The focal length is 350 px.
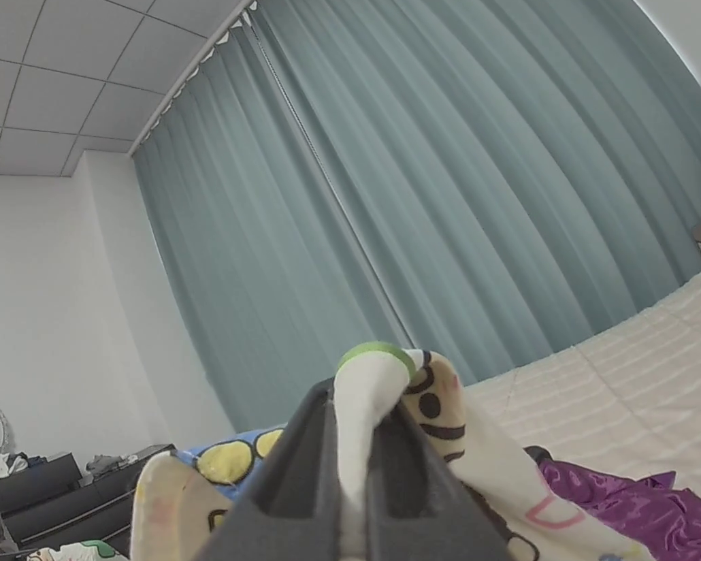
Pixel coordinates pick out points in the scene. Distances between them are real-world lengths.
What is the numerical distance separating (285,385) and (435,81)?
6.317ft

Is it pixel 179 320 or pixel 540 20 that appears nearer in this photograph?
pixel 540 20

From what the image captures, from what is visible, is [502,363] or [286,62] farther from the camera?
[286,62]

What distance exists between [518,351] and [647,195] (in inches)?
32.95

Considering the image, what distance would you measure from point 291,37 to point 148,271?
2.025m

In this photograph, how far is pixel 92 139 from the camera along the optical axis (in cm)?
231.4

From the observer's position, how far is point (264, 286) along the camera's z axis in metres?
2.136

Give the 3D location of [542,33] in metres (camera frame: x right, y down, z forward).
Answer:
(0.830, -0.988, 1.128)

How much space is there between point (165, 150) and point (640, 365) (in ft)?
10.075

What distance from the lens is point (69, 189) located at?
8.324ft

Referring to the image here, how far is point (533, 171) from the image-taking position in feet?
4.268

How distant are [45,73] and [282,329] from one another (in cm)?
224.5

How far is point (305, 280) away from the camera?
1.938 m

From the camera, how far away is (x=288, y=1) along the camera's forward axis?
1.669 m

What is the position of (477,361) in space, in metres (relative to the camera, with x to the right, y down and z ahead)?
(0.571, 0.382, 1.579)

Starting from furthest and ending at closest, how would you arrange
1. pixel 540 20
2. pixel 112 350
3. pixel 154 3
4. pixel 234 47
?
pixel 112 350
pixel 234 47
pixel 154 3
pixel 540 20

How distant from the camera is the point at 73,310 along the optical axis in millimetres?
2294

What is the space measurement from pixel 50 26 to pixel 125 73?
66.3cm

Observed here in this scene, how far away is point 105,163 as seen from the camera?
2.495m

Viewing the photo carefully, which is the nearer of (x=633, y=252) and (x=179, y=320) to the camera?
(x=633, y=252)

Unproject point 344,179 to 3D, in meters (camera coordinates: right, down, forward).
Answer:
(-0.028, -0.507, 1.729)

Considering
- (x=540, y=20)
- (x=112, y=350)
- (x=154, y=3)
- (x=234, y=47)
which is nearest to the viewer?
(x=540, y=20)

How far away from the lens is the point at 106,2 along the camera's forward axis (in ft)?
4.306
